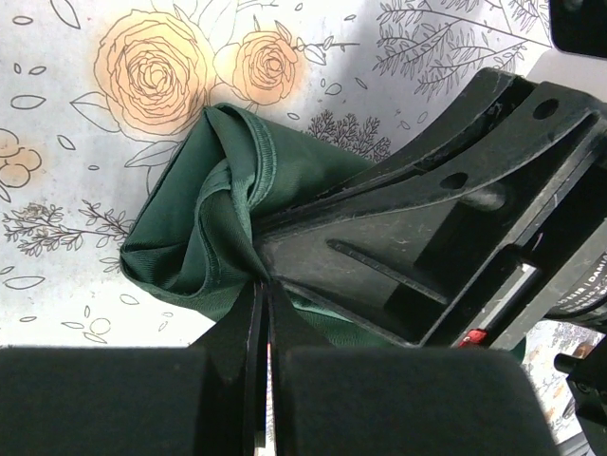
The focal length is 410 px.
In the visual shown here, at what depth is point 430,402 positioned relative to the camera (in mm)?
32

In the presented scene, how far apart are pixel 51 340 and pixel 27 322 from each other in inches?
0.44

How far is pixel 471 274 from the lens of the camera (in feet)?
0.48

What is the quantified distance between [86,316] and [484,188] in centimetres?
14.5

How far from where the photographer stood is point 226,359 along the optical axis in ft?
0.24

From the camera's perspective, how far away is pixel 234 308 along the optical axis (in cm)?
11.0

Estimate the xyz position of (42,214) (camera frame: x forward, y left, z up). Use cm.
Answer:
(12.3, 8.3, 0.4)

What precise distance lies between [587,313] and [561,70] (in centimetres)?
9.7

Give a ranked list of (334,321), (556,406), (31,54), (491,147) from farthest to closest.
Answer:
(556,406)
(334,321)
(491,147)
(31,54)

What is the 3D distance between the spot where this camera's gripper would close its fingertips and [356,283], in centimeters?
3.4

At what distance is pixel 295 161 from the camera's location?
140 mm

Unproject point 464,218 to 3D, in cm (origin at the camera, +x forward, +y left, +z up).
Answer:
(14.9, -5.7, 0.3)

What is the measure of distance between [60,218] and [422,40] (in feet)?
0.56

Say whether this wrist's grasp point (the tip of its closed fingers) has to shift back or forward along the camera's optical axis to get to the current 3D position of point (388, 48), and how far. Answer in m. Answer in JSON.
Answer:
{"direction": "forward", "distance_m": 0.034}

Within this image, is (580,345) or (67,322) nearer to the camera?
(67,322)

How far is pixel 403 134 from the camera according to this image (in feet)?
0.68

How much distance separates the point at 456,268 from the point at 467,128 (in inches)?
1.95

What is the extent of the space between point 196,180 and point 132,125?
27 millimetres

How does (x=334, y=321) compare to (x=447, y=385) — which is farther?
(x=334, y=321)

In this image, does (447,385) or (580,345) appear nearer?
(447,385)

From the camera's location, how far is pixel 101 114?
0.12 m

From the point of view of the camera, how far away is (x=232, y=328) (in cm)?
9.4

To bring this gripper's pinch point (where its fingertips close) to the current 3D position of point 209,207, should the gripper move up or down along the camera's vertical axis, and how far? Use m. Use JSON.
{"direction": "up", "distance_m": 0.027}

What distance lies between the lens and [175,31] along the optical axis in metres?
0.13

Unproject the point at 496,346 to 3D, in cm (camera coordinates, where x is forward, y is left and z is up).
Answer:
(15.1, -6.9, -4.3)

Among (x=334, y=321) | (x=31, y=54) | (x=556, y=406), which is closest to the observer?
(x=31, y=54)

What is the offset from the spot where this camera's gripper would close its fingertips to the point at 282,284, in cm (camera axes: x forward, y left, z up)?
(-1.0, -0.6, 0.1)
